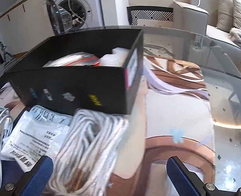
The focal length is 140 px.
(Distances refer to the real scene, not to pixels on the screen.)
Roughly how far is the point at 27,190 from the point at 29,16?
6.339ft

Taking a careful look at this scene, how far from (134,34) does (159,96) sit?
0.313 feet

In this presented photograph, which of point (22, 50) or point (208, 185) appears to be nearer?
point (208, 185)

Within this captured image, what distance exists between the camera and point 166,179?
0.105m

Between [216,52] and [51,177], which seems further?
[216,52]

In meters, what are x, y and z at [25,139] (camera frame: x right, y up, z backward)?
(-0.105, -0.042, -0.122)

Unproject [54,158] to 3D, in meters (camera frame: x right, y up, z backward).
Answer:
(-0.060, -0.054, -0.107)

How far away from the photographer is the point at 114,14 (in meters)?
1.077

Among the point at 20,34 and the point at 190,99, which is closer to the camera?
the point at 190,99

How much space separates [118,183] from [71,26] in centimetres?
129.6

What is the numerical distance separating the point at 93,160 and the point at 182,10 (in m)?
1.003

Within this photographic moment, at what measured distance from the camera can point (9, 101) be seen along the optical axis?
0.213 m

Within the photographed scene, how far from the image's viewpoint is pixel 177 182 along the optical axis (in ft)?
0.269

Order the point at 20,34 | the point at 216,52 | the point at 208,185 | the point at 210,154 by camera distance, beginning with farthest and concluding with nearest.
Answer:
the point at 20,34 > the point at 216,52 > the point at 210,154 > the point at 208,185

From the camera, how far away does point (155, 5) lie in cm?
132.7

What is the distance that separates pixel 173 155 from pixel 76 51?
21.9 cm

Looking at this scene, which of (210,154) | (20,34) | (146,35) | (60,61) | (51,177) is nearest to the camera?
(51,177)

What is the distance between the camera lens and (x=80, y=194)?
0.084 meters

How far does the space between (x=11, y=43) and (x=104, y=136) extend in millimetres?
2423

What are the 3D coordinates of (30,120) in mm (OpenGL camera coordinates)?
(-109, -24, -142)

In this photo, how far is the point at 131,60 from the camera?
124mm

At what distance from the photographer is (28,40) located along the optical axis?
1513 millimetres

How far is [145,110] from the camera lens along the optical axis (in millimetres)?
168
